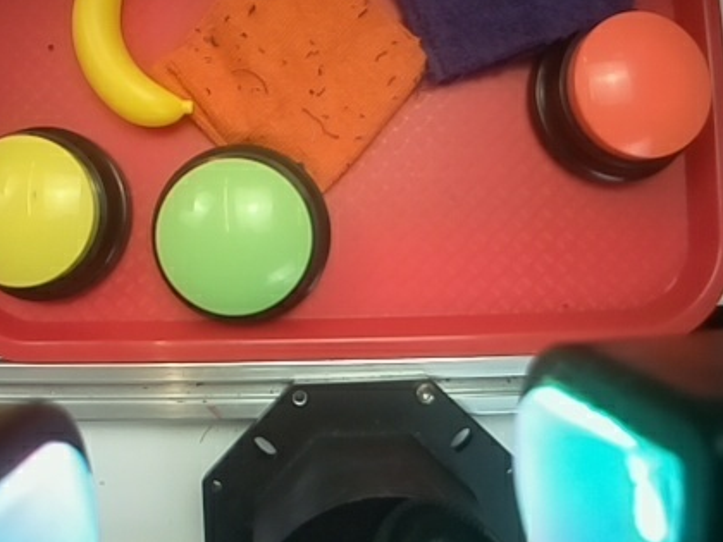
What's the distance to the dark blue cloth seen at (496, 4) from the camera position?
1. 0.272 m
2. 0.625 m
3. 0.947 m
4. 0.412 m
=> 1
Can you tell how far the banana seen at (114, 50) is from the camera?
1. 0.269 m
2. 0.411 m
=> 1
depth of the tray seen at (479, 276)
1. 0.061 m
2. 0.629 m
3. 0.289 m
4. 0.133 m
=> 3
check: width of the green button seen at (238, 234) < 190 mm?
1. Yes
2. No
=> 1
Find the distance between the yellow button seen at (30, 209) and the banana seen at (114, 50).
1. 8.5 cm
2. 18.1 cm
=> 1
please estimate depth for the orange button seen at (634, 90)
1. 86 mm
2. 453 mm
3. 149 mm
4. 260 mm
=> 4
